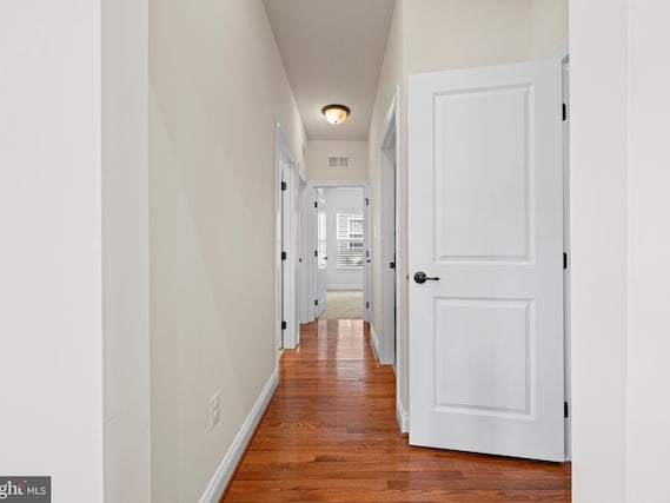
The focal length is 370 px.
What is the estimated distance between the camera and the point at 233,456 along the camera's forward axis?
5.78ft

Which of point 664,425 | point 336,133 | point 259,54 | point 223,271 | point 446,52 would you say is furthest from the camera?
point 336,133

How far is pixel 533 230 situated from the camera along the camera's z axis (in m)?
1.81

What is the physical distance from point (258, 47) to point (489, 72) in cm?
146

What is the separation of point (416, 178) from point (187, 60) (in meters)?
1.19

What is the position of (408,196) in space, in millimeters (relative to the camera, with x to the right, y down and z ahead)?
(408, -308, 2019)

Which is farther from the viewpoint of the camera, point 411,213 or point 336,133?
point 336,133

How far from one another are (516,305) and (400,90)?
141 cm

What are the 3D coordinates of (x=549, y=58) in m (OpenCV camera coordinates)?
(1.11, -1.00, 1.85)

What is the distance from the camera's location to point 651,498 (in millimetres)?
631

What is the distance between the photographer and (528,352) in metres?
1.83

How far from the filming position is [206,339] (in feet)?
4.93

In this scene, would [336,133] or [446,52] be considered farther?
[336,133]

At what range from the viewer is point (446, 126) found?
75.3 inches

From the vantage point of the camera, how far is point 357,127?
15.9ft

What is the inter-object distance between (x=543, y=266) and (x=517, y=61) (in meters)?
1.18

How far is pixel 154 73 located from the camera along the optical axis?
1.10 meters

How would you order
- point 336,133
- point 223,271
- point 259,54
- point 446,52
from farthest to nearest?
point 336,133 > point 259,54 > point 446,52 > point 223,271

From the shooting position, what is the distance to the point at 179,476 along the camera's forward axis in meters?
1.23

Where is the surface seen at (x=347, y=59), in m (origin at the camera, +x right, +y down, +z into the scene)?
(0.12, -1.68, 3.20)

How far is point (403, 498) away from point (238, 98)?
6.83 ft

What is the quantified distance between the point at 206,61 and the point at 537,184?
1.63 metres

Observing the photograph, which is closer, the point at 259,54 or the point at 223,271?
the point at 223,271
